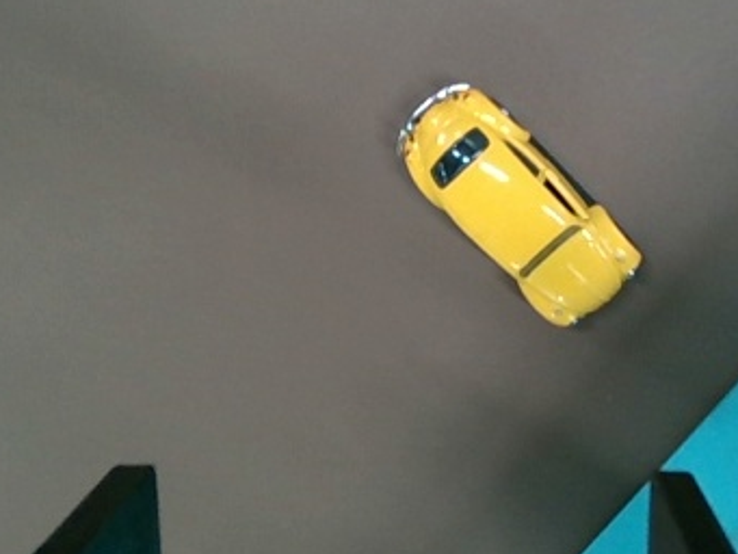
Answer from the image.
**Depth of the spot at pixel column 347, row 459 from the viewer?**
15.5 inches

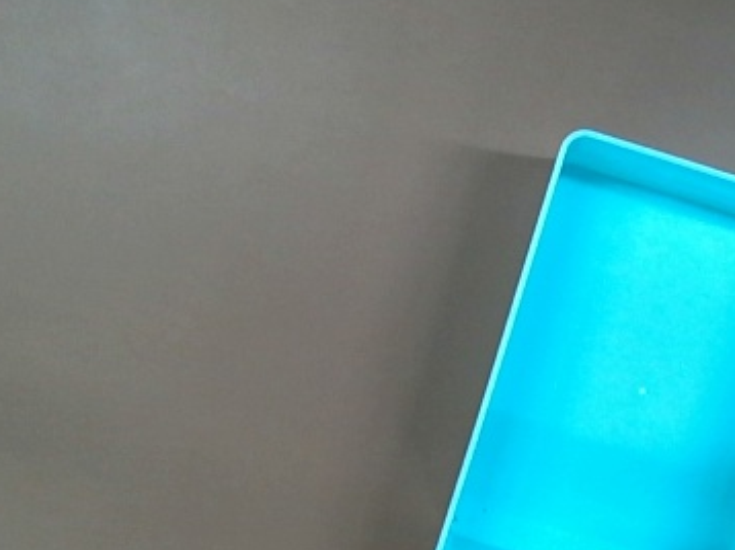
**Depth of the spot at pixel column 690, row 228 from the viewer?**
22.3 inches

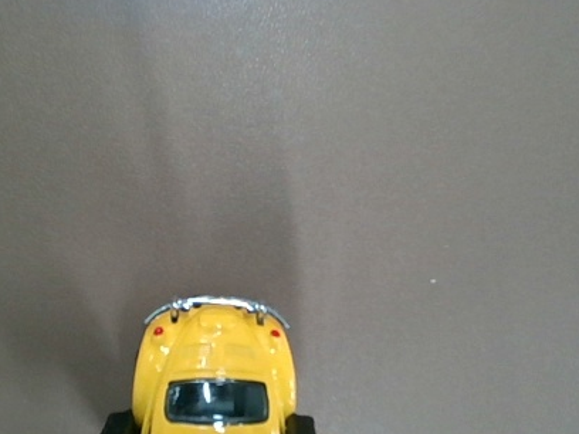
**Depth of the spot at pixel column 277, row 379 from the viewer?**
5.8 inches

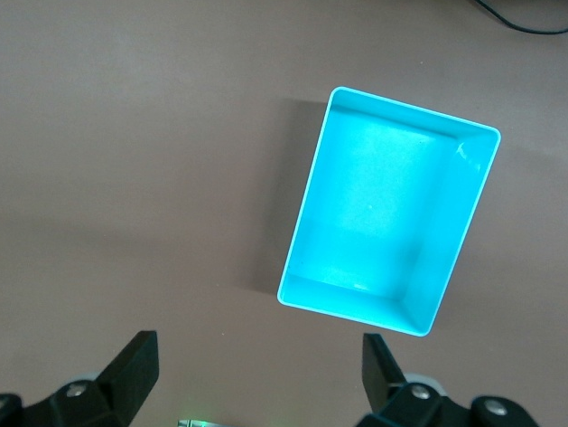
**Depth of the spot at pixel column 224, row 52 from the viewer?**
21.6 inches

